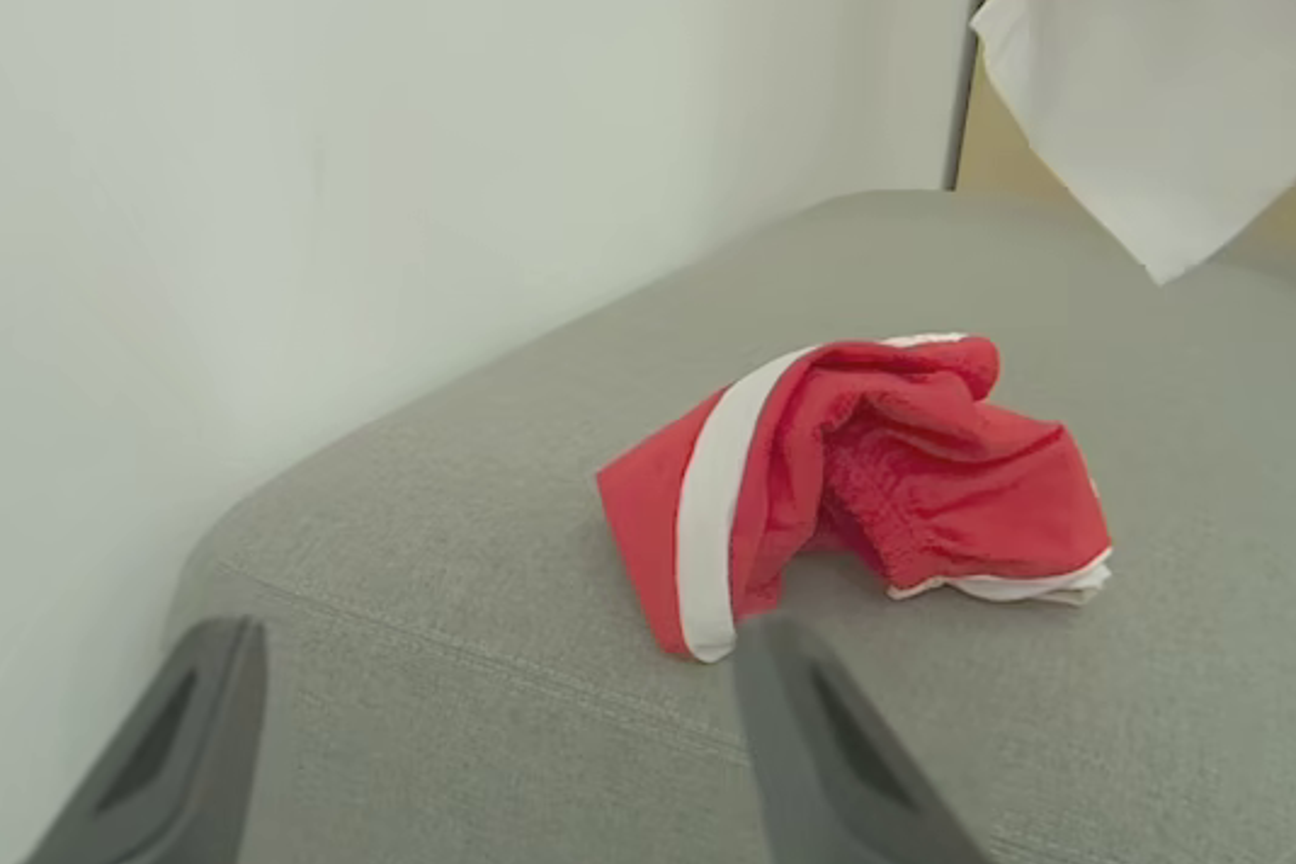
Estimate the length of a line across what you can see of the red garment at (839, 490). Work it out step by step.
True span ≈ 18.4 cm
Opposite edges: (612, 527), (1079, 452)
Apparent span = √((1079 - 612)² + (527 - 452)²) = 473 px
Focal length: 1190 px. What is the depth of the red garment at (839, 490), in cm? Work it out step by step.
Depth = focal length × true span / apparent span = 1190 × 18.4 / 473 = 46.3 cm
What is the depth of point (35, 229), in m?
0.554
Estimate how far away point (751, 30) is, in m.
1.133
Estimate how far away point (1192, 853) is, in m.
0.397
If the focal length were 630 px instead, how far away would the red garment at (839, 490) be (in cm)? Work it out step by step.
Depth = focal length × true span / apparent span = 630 × 18.4 / 473 = 24.5 cm
